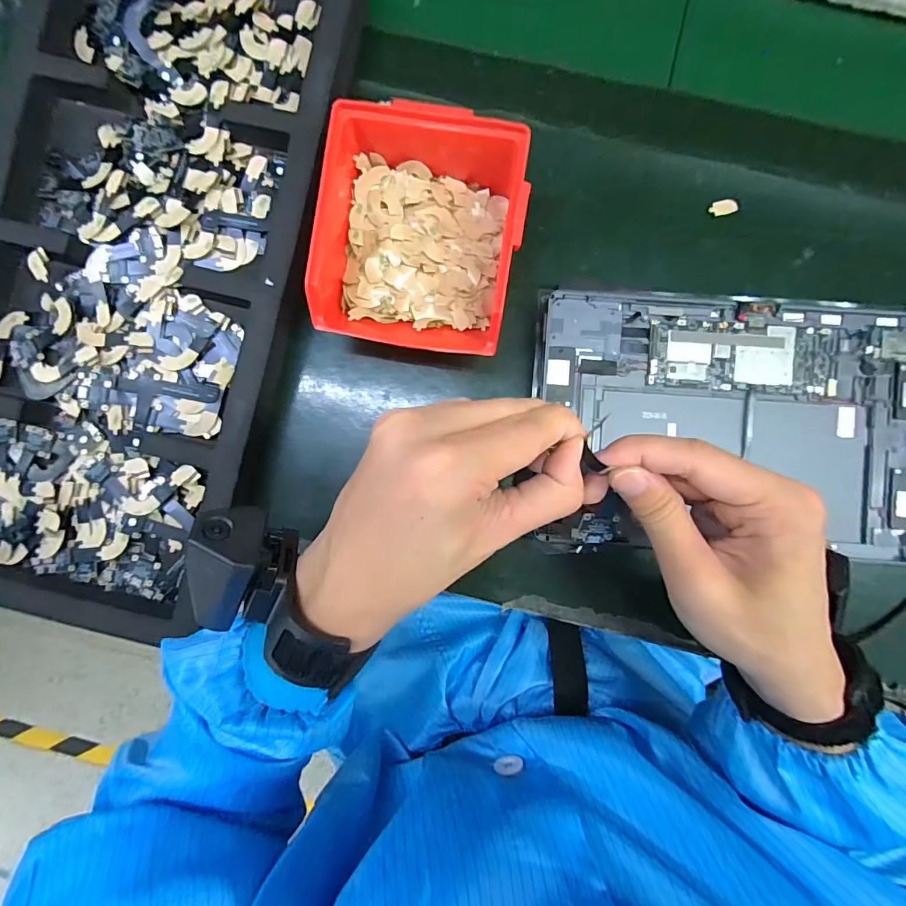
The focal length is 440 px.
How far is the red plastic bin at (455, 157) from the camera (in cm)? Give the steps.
Opposite edges: (437, 105), (400, 348)
Actual size ≈ 16.1 cm
Size in pixels = √((437 − 400)² + (348 − 105)²) = 246 px
Distance from the camera = focal length × actual size / size in pixels = 440 × 16.1 / 246 = 28.8 cm
